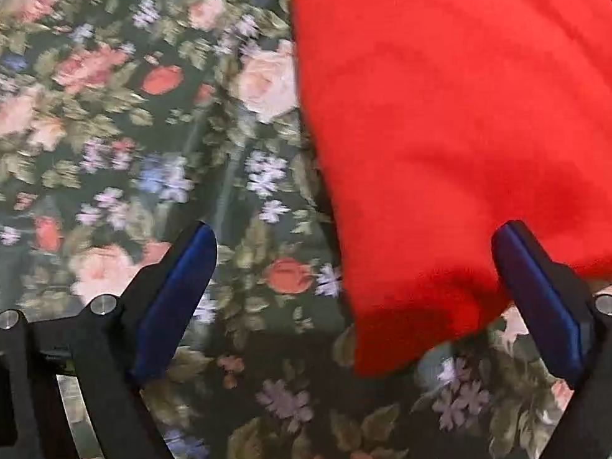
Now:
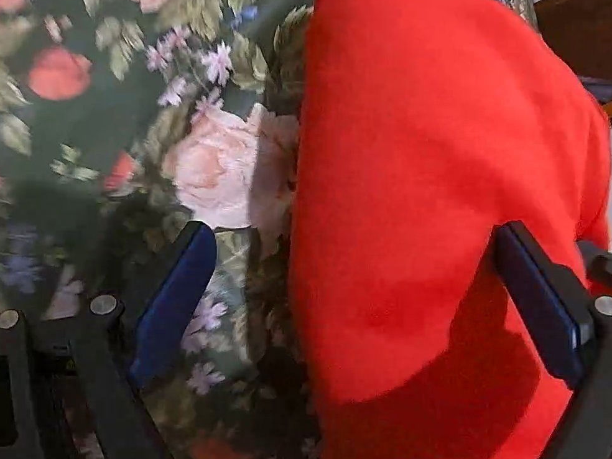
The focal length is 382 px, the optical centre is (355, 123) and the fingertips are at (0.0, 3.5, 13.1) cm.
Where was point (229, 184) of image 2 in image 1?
[276, 89]
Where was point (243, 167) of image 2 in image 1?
[283, 78]
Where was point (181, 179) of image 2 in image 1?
[244, 95]
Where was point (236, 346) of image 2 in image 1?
[298, 187]
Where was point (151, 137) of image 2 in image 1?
[217, 72]
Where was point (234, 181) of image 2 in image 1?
[279, 87]
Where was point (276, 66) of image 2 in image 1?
[285, 16]
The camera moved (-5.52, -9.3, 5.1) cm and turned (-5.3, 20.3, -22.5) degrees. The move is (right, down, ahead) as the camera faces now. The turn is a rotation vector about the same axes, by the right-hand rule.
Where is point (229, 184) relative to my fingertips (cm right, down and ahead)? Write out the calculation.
Match in image 1: (276, 89)
Lens distortion: small
Corrected for the turn = (276, 89) rotated by (5.3, -20.3, 22.5) degrees = (149, -16)
Parallax in y = -16 - 184 = -200 px
Pixels from centre = -16 - 123 = -139 px
Depth = (focal length · move down - pixels from centre · move ahead) / parallax = (382 · (-9.3) - (-139) · 5.1) / (-200) = (-3552.6 - (-708.9)) / (-200) = -2843.7 / (-200) = 14.2 cm
Right of the camera ≈ -4.9 cm
Down from the camera ≈ 2.4 cm
Offset = (right, down, depth) - fingertips = (-4.9, 2.4, 14.2) - (0.0, 3.5, 13.1) = (-4.9, -1.1, 1.1) cm
Between the fingers? maybe
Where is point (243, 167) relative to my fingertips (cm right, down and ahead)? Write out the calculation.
Match in image 1: (283, 78)
Lens distortion: small
Corrected for the turn = (283, 78) rotated by (5.3, -20.3, 22.5) degrees = (162, -24)
Parallax in y = -24 - 167 = -191 px
Pixels from centre = -24 - 123 = -147 px
Depth = (focal length · move down - pixels from centre · move ahead) / parallax = (382 · (-9.3) - (-147) · 5.1) / (-191) = (-3552.6 - (-749.7)) / (-191) = -2802.9 / (-191) = 14.7 cm
Right of the camera ≈ -4.5 cm
Down from the camera ≈ 1.8 cm
Offset = (right, down, depth) - fingertips = (-4.5, 1.8, 14.7) - (0.0, 3.5, 13.1) = (-4.5, -1.7, 1.6) cm
Between the fingers? no
